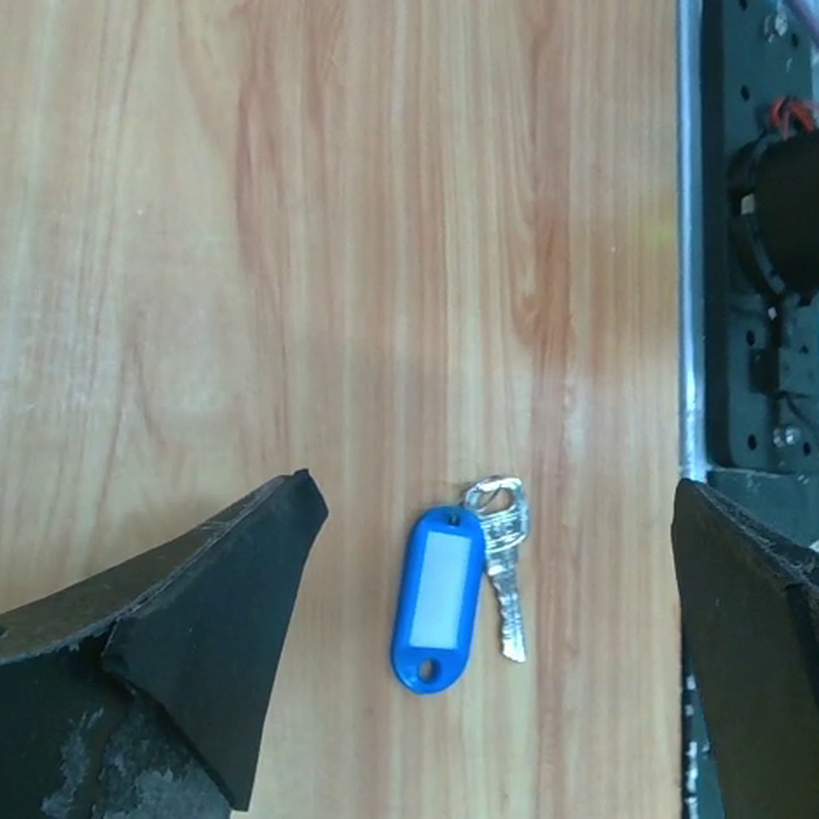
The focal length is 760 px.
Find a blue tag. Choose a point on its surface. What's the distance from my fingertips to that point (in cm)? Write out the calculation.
Where the fingertips would meet: at (486, 496), depth ≈ 14.9 cm
Blue tag: at (446, 543), depth ≈ 20.1 cm
Ahead = object depth - fingertip depth = 20.1 - 14.9 = 5.2 cm
Right of the fingertips ≈ -1.1 cm
Down from the fingertips ≈ 1.9 cm
Distance = √(ahead² + right² + down²) = √(5.2² + (-1.1)² + 1.9²) = 5.6 cm
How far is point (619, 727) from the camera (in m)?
0.244
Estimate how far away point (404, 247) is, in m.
0.206
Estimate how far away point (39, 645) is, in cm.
6.9
